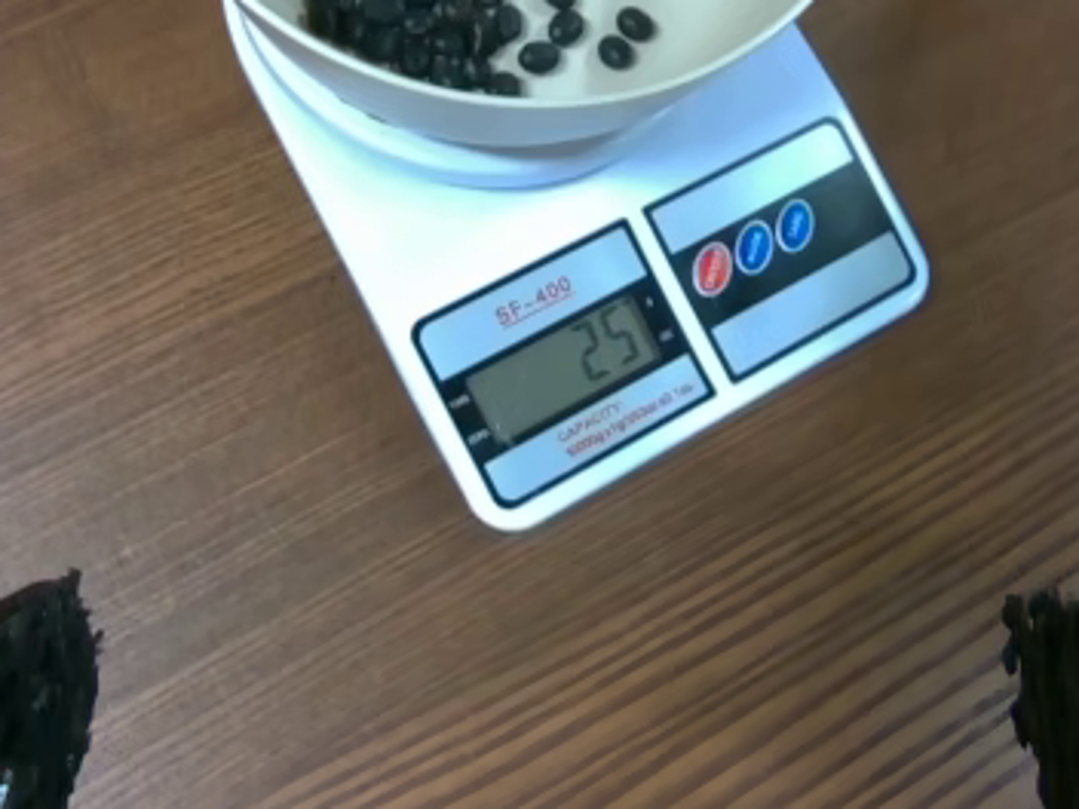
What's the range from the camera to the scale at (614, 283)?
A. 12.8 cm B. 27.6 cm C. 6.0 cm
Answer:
B.
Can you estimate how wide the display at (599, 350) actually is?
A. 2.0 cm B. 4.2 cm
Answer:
A.
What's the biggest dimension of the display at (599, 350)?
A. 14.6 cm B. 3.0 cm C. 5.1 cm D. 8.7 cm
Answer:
C.
